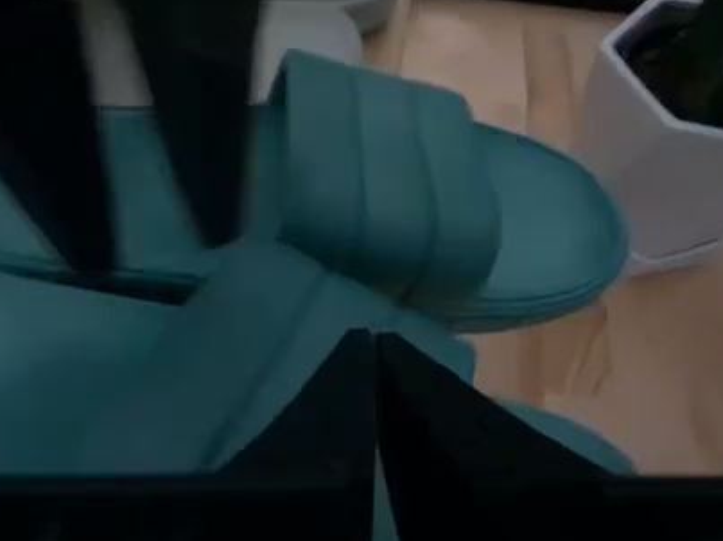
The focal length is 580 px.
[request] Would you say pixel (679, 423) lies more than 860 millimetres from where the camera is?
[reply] Nope
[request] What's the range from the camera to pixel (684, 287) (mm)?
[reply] 437
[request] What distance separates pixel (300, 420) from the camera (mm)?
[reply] 70
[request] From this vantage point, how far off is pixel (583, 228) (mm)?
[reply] 226
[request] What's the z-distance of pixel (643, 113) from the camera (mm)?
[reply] 335
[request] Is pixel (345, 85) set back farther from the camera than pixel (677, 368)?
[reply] Nope
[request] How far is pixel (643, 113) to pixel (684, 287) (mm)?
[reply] 162
